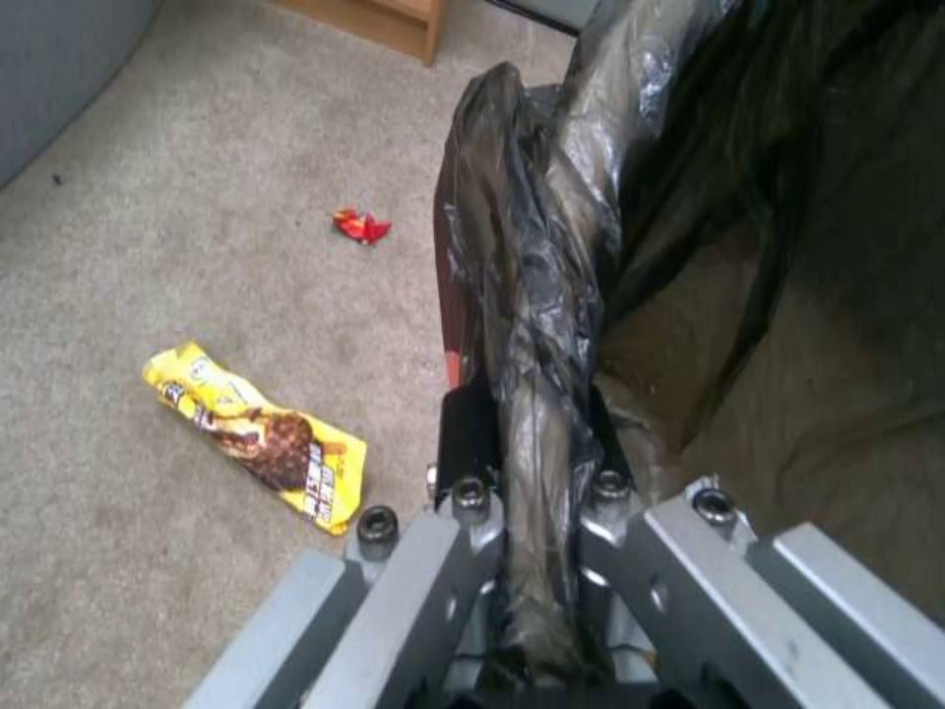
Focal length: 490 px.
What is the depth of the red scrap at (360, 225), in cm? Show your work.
Physical size ≈ 7.0 cm
Edges: (332, 215), (386, 235)
Size in the image = √((386 − 332)² + (235 − 215)²) = 58 px
Depth = focal length × physical size ÷ size in the image = 490 × 7.0 ÷ 58 = 59.1 cm
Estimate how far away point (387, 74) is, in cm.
85.0
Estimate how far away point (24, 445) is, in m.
0.39
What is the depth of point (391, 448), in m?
0.48
